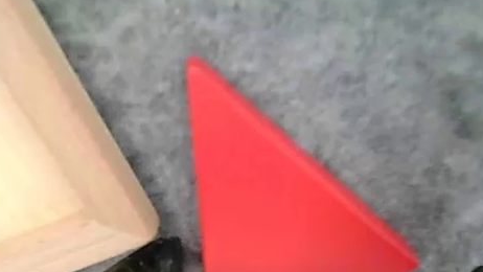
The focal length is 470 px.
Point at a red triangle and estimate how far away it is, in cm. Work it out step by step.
Position in the image: (299, 254)
Opposite edges: (202, 231), (375, 215)
Size in pixels = √((375 − 202)² + (231 − 215)²) = 174 px
True size ≈ 3.9 cm
Distance = focal length × true size ÷ size in pixels = 470 × 3.9 ÷ 174 = 10.5 cm
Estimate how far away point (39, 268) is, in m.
0.107
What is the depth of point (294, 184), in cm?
10.1
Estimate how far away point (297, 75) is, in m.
0.096
